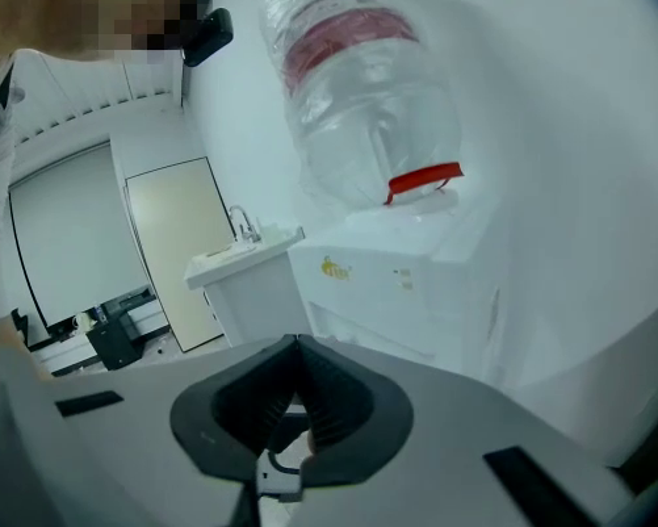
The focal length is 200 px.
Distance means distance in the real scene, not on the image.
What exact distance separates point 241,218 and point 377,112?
115.7cm

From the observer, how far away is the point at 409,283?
0.158 meters

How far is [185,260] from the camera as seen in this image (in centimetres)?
148.3

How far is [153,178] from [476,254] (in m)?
2.216

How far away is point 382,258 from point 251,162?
103.9 centimetres

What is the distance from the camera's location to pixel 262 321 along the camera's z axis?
78.4cm

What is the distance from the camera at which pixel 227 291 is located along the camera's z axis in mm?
667

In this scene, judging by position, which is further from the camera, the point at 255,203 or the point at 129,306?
the point at 129,306

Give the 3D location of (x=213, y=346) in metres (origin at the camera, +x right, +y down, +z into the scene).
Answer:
(-0.960, 0.743, 1.488)

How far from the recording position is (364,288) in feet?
0.677

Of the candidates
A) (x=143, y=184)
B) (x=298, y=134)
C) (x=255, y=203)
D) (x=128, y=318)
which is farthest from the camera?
(x=128, y=318)

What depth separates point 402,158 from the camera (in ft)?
0.633

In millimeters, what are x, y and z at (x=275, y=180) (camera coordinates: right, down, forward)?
(-240, -377, 828)

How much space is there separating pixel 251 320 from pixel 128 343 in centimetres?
173.6

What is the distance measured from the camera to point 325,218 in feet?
2.260

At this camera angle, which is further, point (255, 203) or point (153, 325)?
point (153, 325)

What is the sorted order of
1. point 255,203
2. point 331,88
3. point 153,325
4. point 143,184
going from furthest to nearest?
point 153,325
point 143,184
point 255,203
point 331,88

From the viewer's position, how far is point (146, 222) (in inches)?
50.34

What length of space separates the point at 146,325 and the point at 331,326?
2.444 m

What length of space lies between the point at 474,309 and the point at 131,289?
9.110 ft

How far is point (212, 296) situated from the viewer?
631mm

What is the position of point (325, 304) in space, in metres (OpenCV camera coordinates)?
(-0.005, 0.061, 0.296)

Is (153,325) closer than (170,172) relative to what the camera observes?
No
